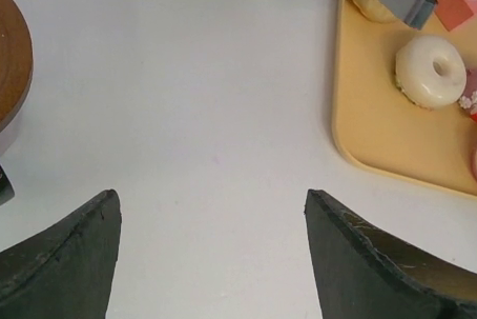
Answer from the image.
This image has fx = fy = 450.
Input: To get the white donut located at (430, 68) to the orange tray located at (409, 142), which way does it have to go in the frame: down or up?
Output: down
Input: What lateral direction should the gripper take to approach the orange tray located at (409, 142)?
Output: right
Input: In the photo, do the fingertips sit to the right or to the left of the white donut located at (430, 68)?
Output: left
